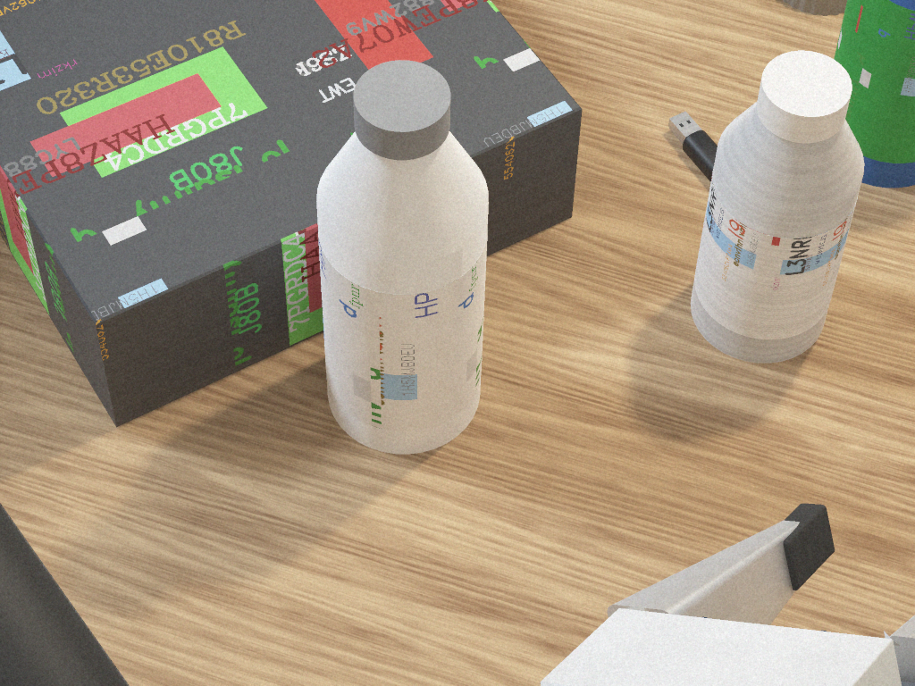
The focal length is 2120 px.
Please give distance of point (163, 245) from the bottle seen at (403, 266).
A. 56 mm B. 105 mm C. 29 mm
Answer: B. 105 mm
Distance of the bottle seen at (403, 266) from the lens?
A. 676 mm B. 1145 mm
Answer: A. 676 mm
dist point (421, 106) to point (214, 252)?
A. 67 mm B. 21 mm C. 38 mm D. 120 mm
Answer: D. 120 mm
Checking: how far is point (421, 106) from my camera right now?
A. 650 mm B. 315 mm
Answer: A. 650 mm
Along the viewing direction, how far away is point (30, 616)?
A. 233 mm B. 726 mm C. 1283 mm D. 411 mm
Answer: D. 411 mm
